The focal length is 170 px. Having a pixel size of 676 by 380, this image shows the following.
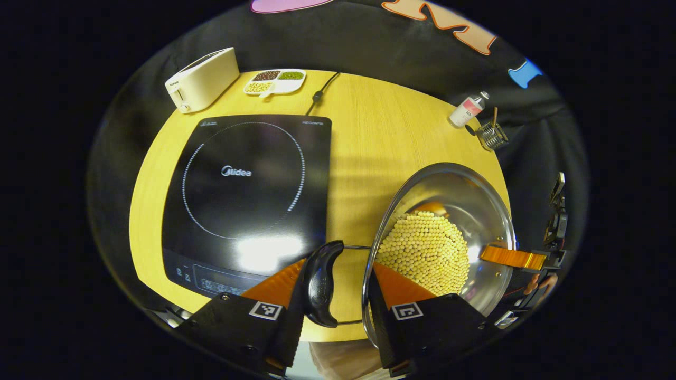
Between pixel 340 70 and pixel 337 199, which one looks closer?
pixel 337 199

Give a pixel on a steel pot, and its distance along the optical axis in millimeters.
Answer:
(465, 195), 186 millimeters

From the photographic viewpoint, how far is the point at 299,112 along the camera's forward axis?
12.40 inches

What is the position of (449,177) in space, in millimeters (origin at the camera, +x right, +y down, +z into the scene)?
(133, -22, 170)

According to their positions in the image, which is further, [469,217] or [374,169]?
[374,169]

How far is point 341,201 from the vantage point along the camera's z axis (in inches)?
10.50

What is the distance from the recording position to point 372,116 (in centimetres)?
34.9

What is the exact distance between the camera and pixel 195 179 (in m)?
0.182

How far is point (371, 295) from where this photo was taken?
0.302ft

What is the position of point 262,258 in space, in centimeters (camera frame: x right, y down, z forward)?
(-9.1, 8.8, 17.4)

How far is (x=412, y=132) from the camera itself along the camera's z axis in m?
0.358

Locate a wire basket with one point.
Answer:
[491, 135]

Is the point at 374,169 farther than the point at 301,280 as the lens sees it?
Yes

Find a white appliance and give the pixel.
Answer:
(203,79)

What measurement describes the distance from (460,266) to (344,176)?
255 mm

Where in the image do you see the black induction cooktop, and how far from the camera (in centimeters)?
[247, 195], 19.5 centimeters

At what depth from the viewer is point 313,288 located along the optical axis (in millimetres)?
100

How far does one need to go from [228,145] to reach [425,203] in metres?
0.297

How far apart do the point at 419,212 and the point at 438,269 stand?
0.302ft

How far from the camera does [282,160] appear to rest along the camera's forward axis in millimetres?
220

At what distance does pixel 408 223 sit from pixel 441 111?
1.619ft

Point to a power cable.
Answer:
[319,95]

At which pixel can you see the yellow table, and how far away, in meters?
(380, 132), 0.338 meters
